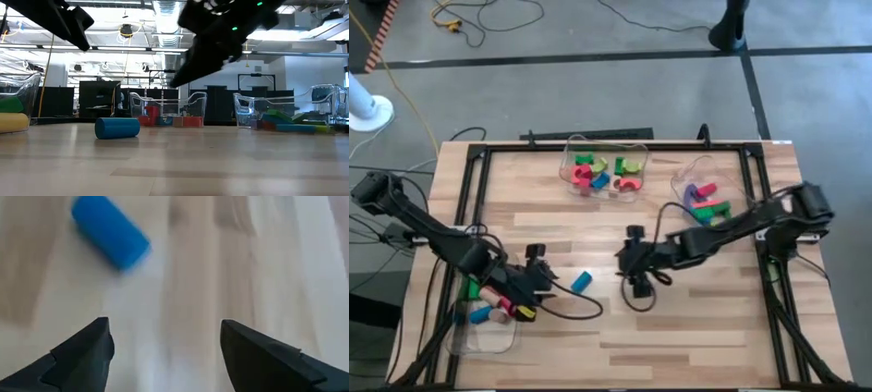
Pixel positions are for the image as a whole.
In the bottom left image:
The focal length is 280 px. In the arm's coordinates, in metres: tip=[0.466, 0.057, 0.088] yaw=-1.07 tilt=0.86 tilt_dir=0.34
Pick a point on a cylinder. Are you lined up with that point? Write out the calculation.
Cylinder: at (109, 229)
Spot straight below the gripper: (134, 370)
Error right in the picture ~ -0.023 m
Error up in the picture ~ 0.090 m
Picture right, in the arm's axes = (cos(yaw), sin(yaw)) = (cos(-1.07), sin(-1.07)) = (0.480, -0.877)
Picture up, in the arm's axes = (-sin(yaw), cos(yaw)) = (0.877, 0.480)
Move = error right * picture right + error up * picture up = -0.023 * (0.480, -0.877) + 0.090 * (0.877, 0.480) = (0.068, 0.063) m
Target = tip + move = (0.466, 0.057) + (0.068, 0.063) = (0.534, 0.120) m
Distance to move = sqrt(0.068**2 + 0.063**2) = 0.093 m
Lined up (within 0.02 m)? 0.093 >= 0.02, so no
